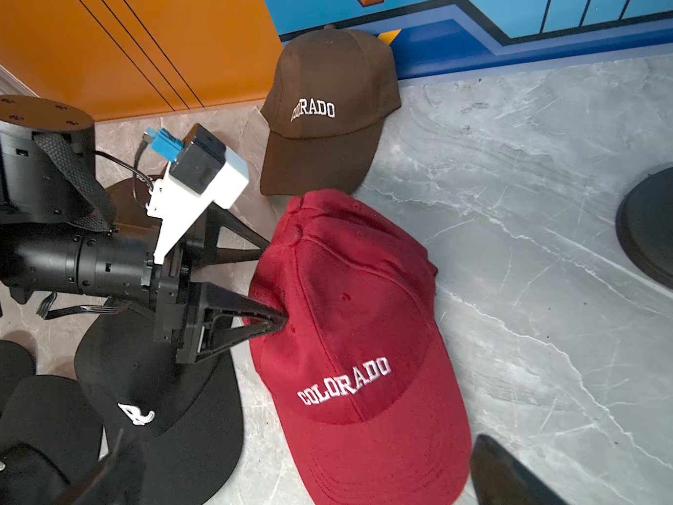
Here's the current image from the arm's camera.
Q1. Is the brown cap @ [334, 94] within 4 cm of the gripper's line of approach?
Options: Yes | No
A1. No

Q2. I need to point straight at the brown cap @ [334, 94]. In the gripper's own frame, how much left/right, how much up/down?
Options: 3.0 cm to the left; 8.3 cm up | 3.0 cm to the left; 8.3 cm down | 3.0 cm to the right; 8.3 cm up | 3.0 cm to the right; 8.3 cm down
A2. 3.0 cm to the right; 8.3 cm up

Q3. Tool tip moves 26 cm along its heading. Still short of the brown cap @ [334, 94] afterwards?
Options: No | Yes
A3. Yes

